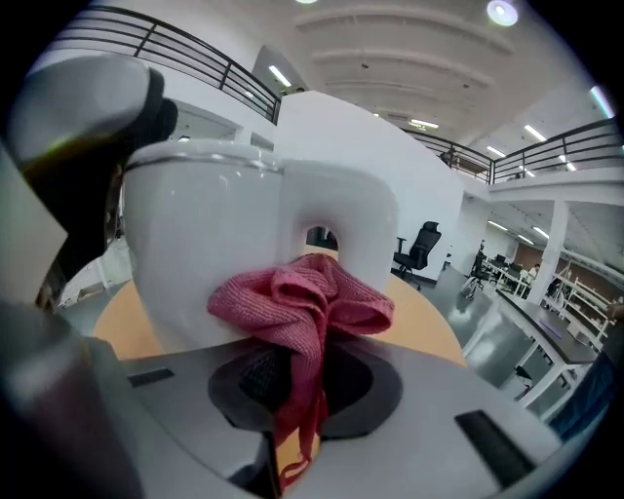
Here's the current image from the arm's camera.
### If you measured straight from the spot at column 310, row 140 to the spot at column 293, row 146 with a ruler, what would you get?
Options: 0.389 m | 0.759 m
0.389 m

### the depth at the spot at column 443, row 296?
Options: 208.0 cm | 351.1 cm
208.0 cm

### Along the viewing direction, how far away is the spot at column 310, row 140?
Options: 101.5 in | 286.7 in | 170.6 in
101.5 in

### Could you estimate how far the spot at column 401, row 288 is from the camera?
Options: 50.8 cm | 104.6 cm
50.8 cm

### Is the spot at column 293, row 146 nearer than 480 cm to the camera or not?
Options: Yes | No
Yes

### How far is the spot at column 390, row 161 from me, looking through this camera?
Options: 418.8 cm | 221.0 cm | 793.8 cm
221.0 cm

